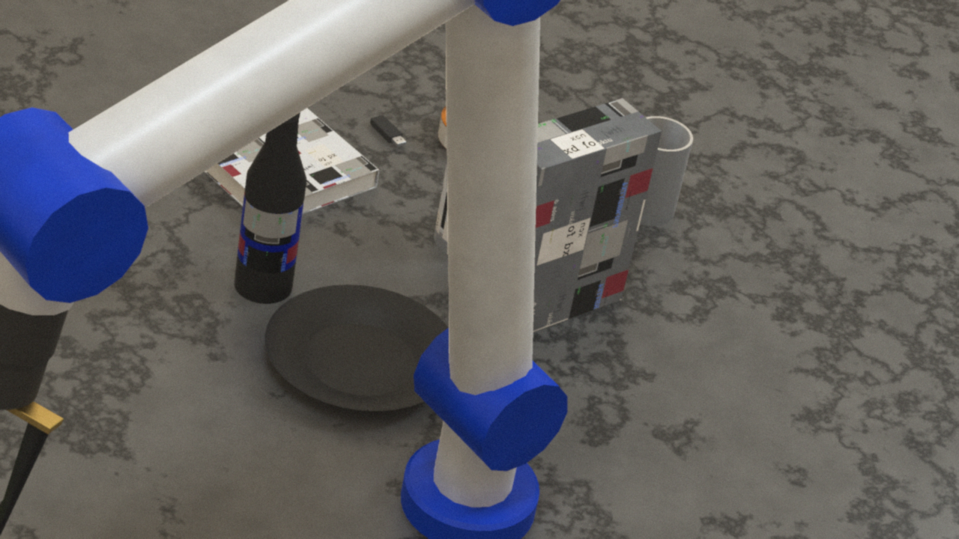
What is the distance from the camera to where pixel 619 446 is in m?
2.386

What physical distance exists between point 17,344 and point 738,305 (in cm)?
104.7

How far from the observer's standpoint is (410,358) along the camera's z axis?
2436mm

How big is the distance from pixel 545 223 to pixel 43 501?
1.848ft

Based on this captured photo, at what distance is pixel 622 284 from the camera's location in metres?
2.554

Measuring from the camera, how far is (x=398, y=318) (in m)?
2.473

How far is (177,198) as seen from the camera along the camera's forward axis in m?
2.593

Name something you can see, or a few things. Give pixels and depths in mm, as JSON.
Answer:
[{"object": "plug", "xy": [387, 130], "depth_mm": 2736}, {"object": "box", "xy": [589, 206], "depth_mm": 2437}]

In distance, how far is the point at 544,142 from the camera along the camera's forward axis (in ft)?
7.838

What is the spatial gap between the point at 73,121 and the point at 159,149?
3.236 feet

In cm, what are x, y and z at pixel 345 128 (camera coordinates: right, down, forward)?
(-15.1, -15.9, 274.3)

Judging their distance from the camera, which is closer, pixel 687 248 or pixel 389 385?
pixel 389 385

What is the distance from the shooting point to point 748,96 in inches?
115.12

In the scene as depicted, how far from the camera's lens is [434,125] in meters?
2.774

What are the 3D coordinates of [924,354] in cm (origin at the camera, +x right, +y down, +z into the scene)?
(47.0, 9.0, 257.7)

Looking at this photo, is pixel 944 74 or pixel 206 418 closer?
pixel 206 418

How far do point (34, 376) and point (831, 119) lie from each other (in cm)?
138.5

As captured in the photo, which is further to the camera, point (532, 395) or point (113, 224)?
point (532, 395)
